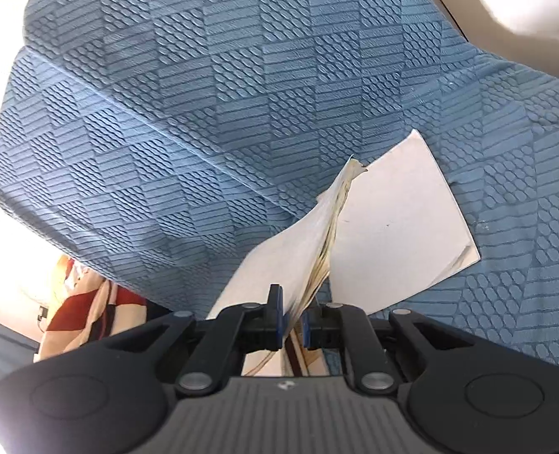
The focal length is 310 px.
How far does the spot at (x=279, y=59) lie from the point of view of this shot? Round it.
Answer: 33 cm
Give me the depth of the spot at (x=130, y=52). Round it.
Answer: 29 cm
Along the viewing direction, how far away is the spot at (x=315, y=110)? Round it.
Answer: 37 cm
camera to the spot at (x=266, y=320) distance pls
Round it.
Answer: 9 cm
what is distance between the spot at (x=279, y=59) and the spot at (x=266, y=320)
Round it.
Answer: 32 cm
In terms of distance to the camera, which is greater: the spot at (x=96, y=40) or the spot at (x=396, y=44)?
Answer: the spot at (x=396, y=44)
